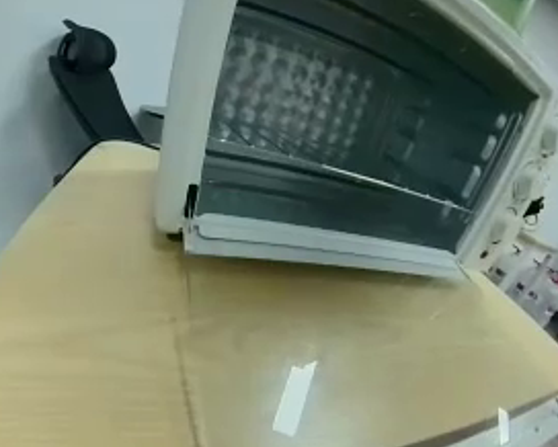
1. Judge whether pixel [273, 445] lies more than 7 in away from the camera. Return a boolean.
False
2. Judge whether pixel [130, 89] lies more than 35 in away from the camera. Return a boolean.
True
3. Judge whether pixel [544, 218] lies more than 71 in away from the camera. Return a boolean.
True
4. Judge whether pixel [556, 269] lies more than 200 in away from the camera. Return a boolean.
False
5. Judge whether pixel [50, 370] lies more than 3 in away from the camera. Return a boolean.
True
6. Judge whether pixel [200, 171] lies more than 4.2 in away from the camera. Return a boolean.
True
